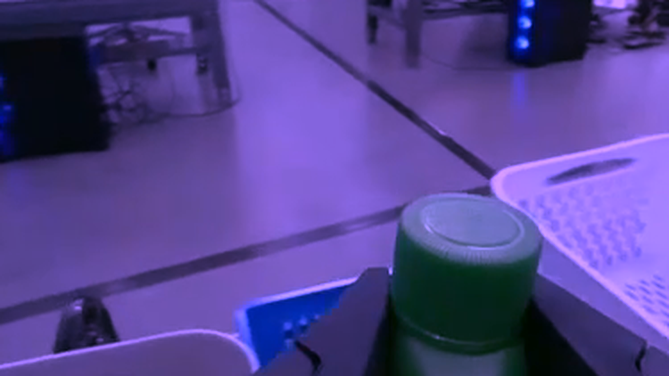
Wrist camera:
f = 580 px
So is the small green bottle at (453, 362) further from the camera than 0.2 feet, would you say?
Yes
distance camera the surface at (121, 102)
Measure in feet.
Depth: 10.1 feet.
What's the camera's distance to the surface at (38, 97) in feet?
The depth is 8.4 feet.
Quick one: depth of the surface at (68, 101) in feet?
The depth is 8.5 feet.
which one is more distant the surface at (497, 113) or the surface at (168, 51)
I'd go with the surface at (168, 51).
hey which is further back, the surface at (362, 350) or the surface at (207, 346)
The surface at (207, 346) is the farther one.
